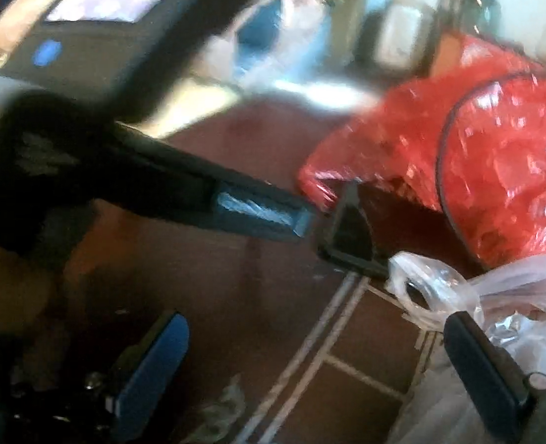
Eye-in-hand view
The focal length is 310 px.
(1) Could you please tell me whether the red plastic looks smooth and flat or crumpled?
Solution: Crumpled
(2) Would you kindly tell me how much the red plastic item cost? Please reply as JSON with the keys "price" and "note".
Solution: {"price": null, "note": "The price can't be told from the photo."}
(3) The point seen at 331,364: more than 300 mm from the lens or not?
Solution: no
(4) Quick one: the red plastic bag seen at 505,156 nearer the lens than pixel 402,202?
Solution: yes
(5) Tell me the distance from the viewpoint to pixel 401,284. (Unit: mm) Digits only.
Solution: 157
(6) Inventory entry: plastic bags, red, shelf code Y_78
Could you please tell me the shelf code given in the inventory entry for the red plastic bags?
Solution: The shelf code for the red plastic bags is Y_78.
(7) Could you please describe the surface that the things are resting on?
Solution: A dark brown surface with pale lines
